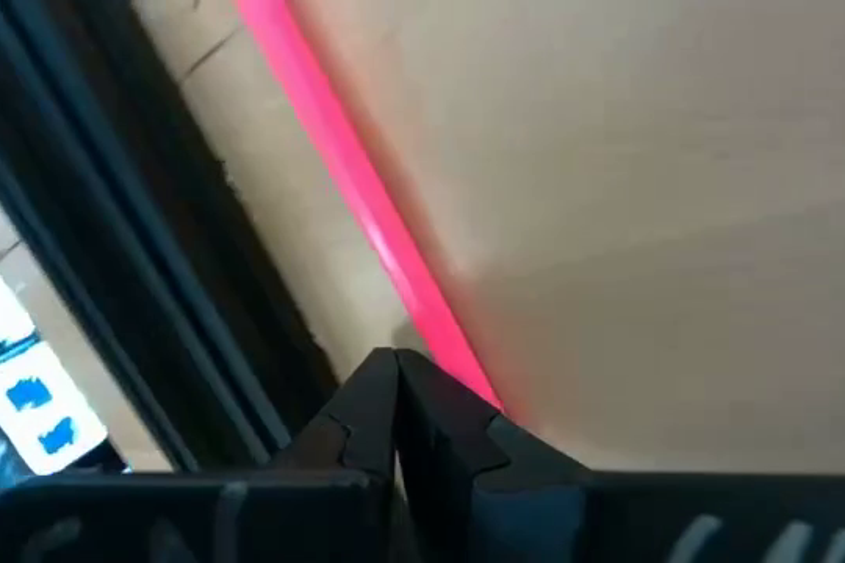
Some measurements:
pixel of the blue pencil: Not in this picture
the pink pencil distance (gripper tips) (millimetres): 41
